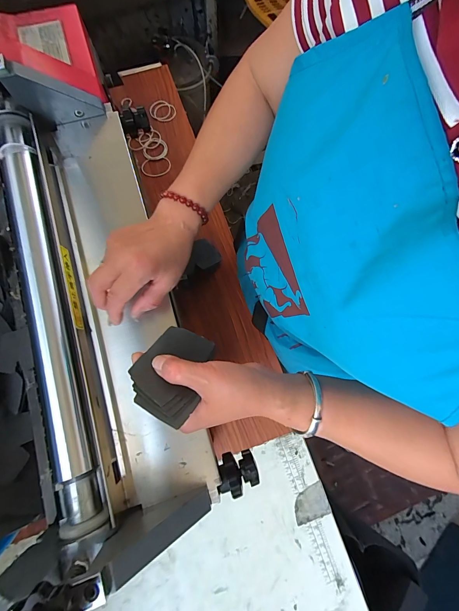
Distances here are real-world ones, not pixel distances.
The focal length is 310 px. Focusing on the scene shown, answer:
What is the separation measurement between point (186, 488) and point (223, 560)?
0.264 m

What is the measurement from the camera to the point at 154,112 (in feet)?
2.092

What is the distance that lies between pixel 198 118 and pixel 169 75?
577 millimetres

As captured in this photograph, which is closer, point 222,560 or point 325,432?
point 325,432

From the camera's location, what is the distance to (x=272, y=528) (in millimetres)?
530

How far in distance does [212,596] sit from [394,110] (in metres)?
0.662

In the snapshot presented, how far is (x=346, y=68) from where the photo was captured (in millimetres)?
175

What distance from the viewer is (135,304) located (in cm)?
33.8

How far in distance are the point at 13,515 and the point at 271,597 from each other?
0.395m

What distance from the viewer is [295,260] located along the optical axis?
23.7 centimetres

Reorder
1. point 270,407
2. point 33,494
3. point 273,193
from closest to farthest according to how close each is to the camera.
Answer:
1. point 273,193
2. point 270,407
3. point 33,494

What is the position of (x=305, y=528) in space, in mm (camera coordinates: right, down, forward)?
(124, 352, 529)

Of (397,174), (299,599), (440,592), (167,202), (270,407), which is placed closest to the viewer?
(397,174)

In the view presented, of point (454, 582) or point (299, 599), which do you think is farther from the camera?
point (454, 582)

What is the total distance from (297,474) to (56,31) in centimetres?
81.2

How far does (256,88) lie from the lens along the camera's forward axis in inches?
13.08

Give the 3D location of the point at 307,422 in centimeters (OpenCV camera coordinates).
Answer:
(7.1, 10.3, 28.9)

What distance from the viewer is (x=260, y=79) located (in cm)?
32.5

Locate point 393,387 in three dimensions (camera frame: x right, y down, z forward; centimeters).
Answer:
(11.3, 5.4, 21.6)

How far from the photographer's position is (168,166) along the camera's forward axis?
617 millimetres

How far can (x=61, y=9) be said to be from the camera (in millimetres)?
458

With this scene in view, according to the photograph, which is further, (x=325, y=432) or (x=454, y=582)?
(x=454, y=582)

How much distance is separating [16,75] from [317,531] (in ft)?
2.502
